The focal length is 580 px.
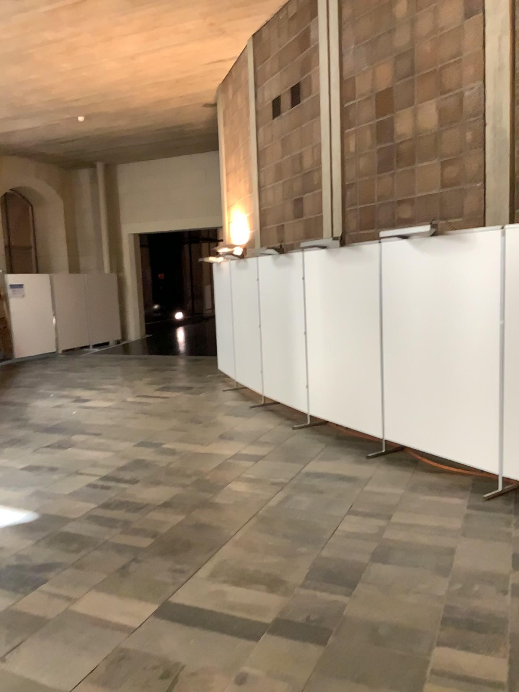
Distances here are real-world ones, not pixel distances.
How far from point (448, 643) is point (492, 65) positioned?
3.90m

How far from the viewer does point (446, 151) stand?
15.8ft

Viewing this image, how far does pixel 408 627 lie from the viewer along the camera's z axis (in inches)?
106

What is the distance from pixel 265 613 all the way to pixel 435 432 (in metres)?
2.50

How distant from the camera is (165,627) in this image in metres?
2.80

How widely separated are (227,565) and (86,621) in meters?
0.83

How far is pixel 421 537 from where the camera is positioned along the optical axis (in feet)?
11.7

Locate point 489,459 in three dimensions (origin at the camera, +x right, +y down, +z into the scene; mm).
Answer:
(1732, 909, 4320)

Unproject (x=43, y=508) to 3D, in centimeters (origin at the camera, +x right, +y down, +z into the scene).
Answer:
(-159, 125, 425)

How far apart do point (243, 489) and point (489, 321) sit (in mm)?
2235

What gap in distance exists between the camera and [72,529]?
3.87 m

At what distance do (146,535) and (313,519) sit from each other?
1119 millimetres

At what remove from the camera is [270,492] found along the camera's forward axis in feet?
14.4

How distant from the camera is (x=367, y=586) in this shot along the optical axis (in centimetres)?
306

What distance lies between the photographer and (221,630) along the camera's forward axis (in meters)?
2.76

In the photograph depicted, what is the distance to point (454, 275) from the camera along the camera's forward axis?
4477mm

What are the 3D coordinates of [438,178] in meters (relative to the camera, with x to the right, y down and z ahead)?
(1.53, -1.36, 4.89)
